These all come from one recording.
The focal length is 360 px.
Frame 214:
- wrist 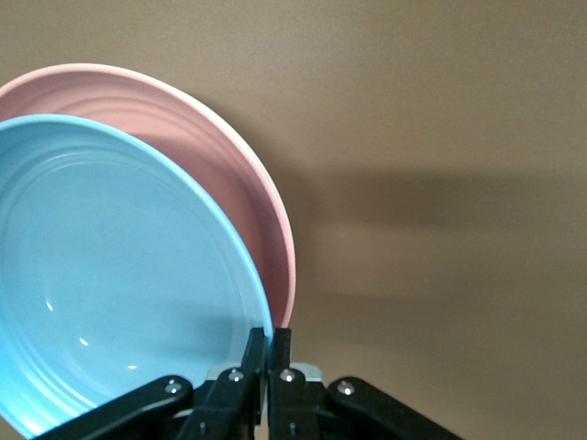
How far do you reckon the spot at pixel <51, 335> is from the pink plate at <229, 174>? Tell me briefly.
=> I get 12.3 cm.
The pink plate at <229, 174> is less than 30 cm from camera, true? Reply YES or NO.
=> YES
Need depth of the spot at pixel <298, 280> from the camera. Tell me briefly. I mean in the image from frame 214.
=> Looks like 21.7 cm.
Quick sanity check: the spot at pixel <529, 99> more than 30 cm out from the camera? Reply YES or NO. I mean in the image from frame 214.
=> NO
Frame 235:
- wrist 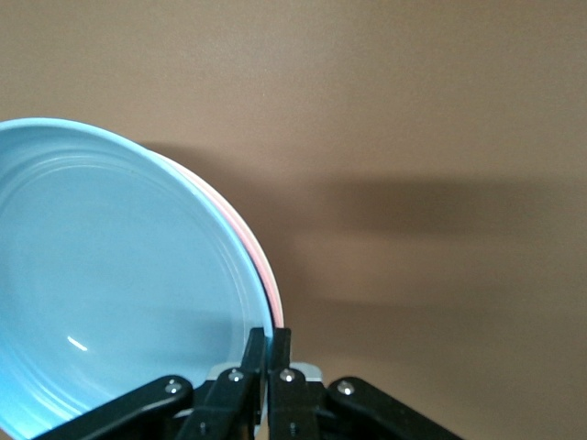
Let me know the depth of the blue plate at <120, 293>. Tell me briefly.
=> Estimated at 18.2 cm.
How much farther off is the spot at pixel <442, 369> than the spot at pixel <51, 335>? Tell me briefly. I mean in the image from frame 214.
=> by 4.4 cm
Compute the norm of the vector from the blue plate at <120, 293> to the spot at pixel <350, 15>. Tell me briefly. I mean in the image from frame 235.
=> Estimated: 18.0 cm.
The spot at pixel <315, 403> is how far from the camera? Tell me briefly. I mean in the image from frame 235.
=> 10.8 cm or so.
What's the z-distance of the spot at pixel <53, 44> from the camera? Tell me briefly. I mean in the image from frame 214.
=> Maybe 19.3 cm.
